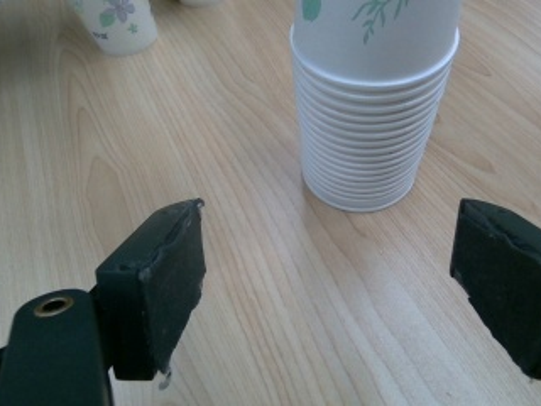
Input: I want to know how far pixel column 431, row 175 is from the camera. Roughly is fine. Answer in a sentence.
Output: Pixel column 431, row 175 lies at roughly 22 centimeters from the camera.
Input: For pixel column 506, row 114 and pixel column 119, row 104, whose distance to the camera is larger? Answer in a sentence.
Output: Depth comparison of pixel column 506, row 114 and pixel column 119, row 104: the farther is pixel column 119, row 104.
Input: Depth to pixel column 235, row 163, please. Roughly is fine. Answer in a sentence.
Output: The distance between the lens and pixel column 235, row 163 is 25 centimeters.
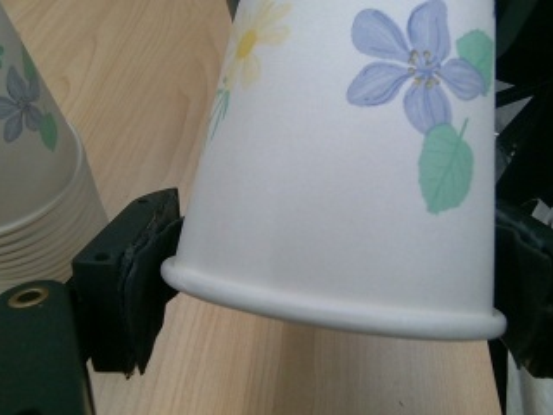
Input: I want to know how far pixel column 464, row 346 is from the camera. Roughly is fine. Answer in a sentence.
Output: Pixel column 464, row 346 lies at roughly 24 centimeters from the camera.
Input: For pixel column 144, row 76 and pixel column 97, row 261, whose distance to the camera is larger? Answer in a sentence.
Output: Depth comparison of pixel column 144, row 76 and pixel column 97, row 261: the farther is pixel column 144, row 76.
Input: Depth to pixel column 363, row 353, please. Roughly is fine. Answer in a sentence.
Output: The distance between the lens and pixel column 363, row 353 is 23 centimeters.
